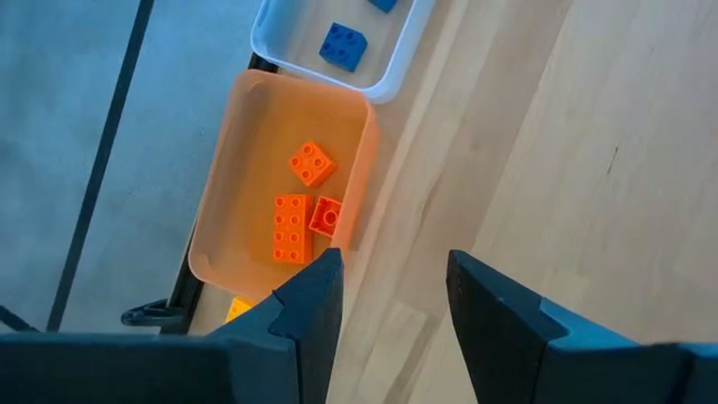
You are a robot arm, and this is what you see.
How far do the arm's fingertips sit from the orange block at 312,164, in mm? Number only.
Answer:
245
does the tool need to go right to center on the orange plastic tub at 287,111
Answer yes or no.
Answer:
no
How far ahead of the fingertips, in the direction they point, is the orange plastic tub, in mm? Number only.
Answer:
272
